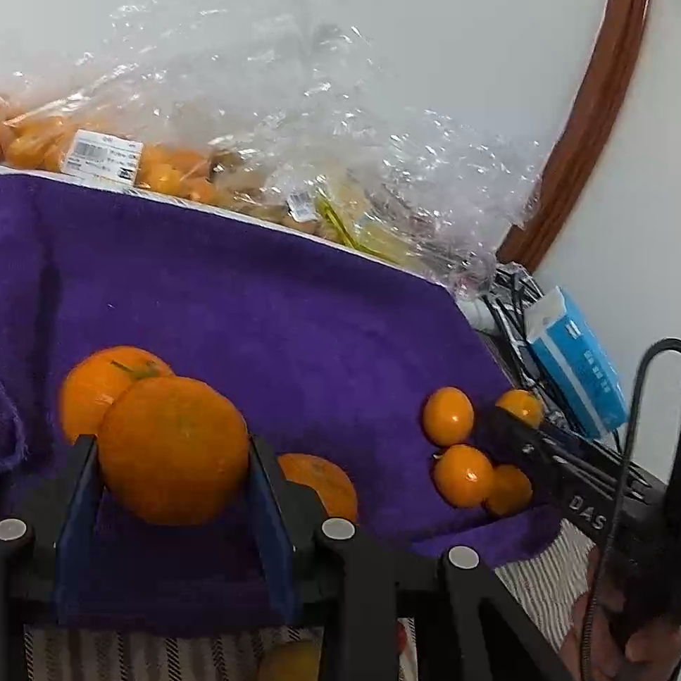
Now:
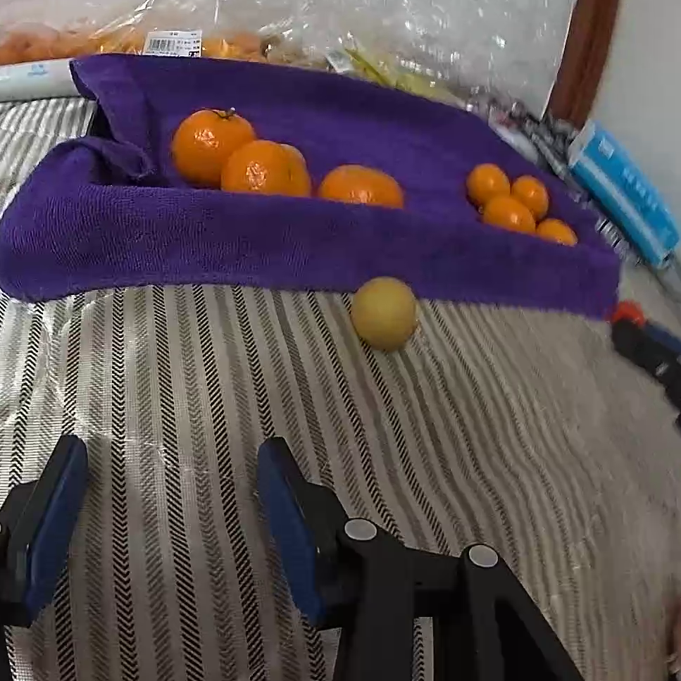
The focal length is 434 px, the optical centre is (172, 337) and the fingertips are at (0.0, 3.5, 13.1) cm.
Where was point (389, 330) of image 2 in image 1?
out of view
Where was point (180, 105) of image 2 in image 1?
[93, 267]
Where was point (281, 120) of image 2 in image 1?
[219, 299]
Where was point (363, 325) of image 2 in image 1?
out of view
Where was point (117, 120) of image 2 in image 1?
out of view
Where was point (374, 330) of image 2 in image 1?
out of view
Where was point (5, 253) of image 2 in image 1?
out of view
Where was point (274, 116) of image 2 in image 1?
[211, 293]
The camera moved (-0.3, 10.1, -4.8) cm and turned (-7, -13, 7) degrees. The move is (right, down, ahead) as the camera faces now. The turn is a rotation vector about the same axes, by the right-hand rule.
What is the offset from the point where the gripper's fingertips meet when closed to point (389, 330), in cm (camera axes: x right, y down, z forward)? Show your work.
Match in image 1: out of view, so can't triangulate
Estimated depth: about 14.2 cm
Right of the camera: about 7.8 cm
Down from the camera: about -0.2 cm
Offset = (right, down, depth) - fingertips = (7.8, -0.2, 14.2) - (0.0, 3.5, 13.1) = (7.8, -3.7, 1.1) cm
Would the fingertips close on that exact spot? no
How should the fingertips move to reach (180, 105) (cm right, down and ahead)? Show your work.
Match in image 1: (93, 267)
Lens distortion: too large to triangulate
Estimated depth: about 27.7 cm
Right of the camera: about 0.6 cm
Down from the camera: about -16.4 cm
Offset = (right, down, depth) - fingertips = (0.6, -16.4, 27.7) - (0.0, 3.5, 13.1) = (0.6, -19.9, 14.6) cm
Would the fingertips close on that exact spot? no
